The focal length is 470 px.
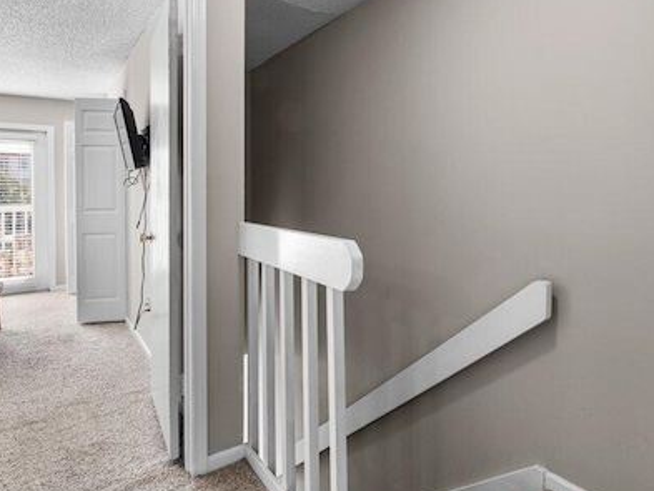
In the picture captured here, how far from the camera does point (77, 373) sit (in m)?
3.28

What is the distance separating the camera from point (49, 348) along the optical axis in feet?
12.5

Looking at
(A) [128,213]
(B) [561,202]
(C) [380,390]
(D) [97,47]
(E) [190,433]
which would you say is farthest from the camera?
(A) [128,213]

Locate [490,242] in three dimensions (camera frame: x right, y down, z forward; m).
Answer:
(0.69, -0.02, 1.93)

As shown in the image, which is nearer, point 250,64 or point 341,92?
point 341,92

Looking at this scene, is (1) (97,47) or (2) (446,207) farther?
(1) (97,47)

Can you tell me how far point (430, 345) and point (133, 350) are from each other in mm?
2418

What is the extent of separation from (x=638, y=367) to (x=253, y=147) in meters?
3.52

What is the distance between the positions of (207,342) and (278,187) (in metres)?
2.07

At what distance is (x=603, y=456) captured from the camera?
155 centimetres

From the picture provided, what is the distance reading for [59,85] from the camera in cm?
505

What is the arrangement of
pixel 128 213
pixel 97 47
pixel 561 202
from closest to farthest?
pixel 561 202, pixel 97 47, pixel 128 213

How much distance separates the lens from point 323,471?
130 inches

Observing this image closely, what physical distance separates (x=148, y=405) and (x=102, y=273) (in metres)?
2.25

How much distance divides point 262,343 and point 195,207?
0.57m

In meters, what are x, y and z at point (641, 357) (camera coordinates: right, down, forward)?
(0.98, 0.34, 1.43)

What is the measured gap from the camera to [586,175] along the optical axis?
5.04ft

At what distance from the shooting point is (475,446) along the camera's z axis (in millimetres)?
2045

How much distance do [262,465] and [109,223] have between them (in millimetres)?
3465

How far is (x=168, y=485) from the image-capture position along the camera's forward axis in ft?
6.32

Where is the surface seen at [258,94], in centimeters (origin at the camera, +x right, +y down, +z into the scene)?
(-58, -133, 408)

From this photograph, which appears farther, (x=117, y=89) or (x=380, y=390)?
(x=117, y=89)

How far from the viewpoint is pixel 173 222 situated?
1.96 m
